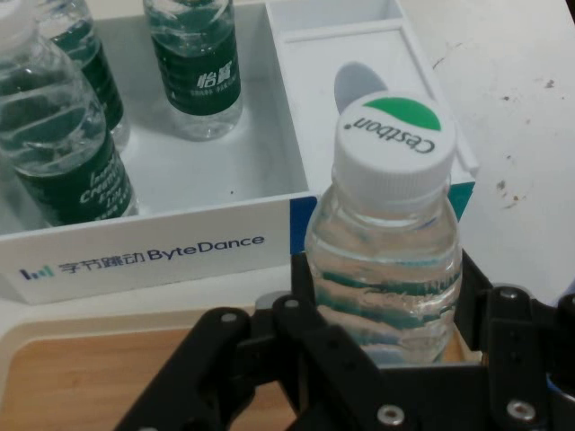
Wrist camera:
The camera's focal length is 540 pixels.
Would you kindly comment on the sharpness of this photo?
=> The photo is a little soft and grainy, though the larger printed text is still readable.
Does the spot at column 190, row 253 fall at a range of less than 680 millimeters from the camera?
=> yep
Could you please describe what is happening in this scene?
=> A black gripper is at a clear plastic bottle with a white and green cap, above a wooden-looking surface with a pale rim. Behind it, a white box printed with the ByteDance name holds more bottles with green labels. The box rests on a light surface with some dark specks.
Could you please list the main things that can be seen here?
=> There are several clear plastic bottles, a white open box, a black gripper and a wooden-looking surface with a pale rim.
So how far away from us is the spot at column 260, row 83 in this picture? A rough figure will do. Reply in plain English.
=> Close to 493 millimeters.
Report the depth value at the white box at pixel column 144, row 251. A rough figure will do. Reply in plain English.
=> About 342 millimeters.
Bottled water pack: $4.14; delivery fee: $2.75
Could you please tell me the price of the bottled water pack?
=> The bottled water pack costs $4.14.
